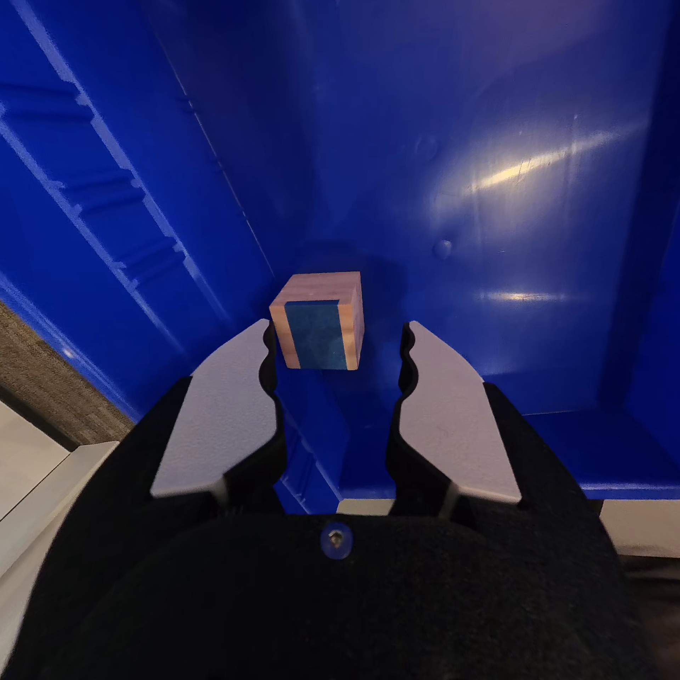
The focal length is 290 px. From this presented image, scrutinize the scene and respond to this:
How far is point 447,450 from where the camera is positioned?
0.07m

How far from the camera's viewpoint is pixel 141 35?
0.11 meters

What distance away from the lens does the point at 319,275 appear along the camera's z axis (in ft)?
0.51

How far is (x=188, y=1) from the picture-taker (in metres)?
0.10

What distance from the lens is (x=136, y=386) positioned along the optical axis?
0.09m

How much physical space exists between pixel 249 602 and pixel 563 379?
0.20m

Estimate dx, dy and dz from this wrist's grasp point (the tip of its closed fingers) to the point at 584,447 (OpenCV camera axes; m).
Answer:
(0.146, 0.072, 0.026)

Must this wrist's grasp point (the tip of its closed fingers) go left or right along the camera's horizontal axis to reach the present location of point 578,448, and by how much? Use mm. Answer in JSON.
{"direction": "right", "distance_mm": 143}

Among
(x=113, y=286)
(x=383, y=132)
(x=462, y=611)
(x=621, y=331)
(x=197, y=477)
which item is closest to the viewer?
(x=462, y=611)

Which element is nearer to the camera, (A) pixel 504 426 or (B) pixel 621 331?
(A) pixel 504 426

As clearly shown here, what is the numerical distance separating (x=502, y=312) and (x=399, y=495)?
0.432ft

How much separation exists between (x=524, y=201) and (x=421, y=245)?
1.81 inches

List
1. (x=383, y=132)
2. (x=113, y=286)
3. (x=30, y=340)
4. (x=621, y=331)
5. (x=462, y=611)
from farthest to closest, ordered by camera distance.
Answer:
1. (x=30, y=340)
2. (x=621, y=331)
3. (x=383, y=132)
4. (x=113, y=286)
5. (x=462, y=611)

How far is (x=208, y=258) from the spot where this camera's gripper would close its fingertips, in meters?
0.07

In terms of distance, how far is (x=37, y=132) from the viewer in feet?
0.25

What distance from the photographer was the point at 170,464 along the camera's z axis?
65 millimetres

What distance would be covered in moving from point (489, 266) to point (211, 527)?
152 mm

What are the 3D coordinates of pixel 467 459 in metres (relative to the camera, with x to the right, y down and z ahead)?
(0.030, 0.028, 0.068)

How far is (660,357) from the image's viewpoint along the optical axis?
143 mm

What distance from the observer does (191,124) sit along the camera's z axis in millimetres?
123

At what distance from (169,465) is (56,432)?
104.21 inches

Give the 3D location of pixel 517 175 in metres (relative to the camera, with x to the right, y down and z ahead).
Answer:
(0.075, -0.069, 0.120)

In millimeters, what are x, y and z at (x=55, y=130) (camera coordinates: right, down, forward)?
(-79, -58, 79)

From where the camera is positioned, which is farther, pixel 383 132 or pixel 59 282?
pixel 383 132

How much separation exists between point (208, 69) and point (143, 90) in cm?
2.9

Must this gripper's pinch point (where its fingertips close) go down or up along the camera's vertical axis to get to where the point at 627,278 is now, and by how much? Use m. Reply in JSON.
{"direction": "up", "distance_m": 0.021}

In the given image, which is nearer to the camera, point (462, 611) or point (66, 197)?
point (462, 611)
